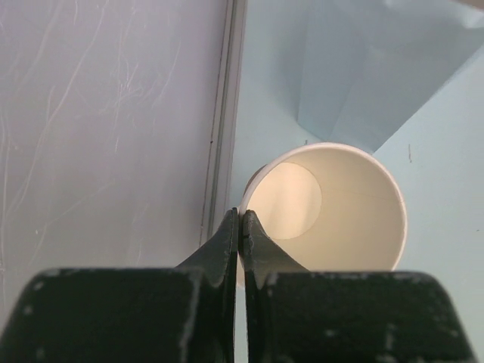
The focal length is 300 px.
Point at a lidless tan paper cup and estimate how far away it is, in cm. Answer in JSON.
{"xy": [327, 202], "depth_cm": 21.2}
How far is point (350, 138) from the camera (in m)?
0.348
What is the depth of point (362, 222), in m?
0.177
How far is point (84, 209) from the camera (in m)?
0.205
